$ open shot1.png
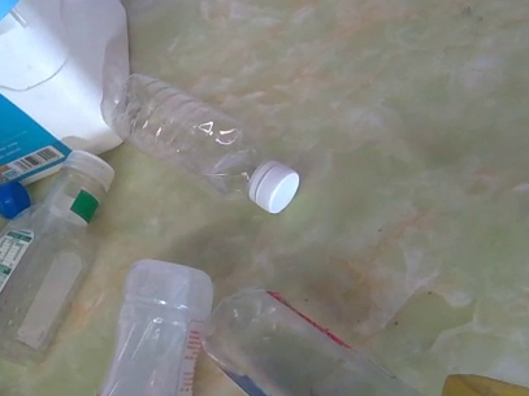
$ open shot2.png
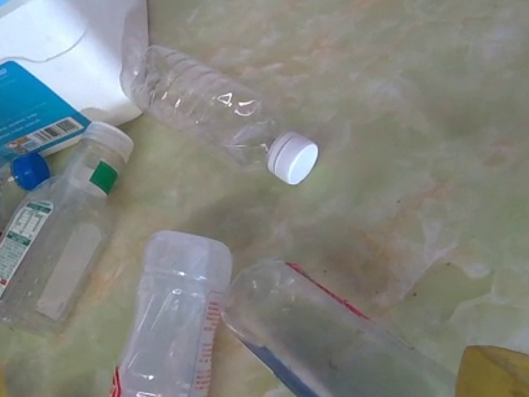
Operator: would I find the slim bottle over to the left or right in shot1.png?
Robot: Left
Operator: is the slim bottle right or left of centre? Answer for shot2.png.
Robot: Left
